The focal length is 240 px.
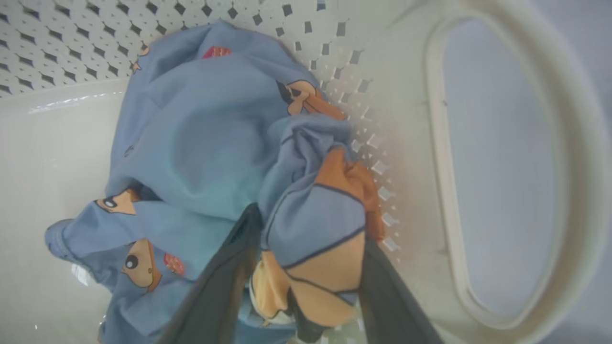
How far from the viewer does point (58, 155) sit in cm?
15.8

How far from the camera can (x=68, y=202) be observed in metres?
0.16

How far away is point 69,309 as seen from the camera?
0.517ft

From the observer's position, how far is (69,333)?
0.510 feet

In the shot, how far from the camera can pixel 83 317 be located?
0.16m

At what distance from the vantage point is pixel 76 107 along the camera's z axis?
154 mm

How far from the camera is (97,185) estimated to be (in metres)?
0.17
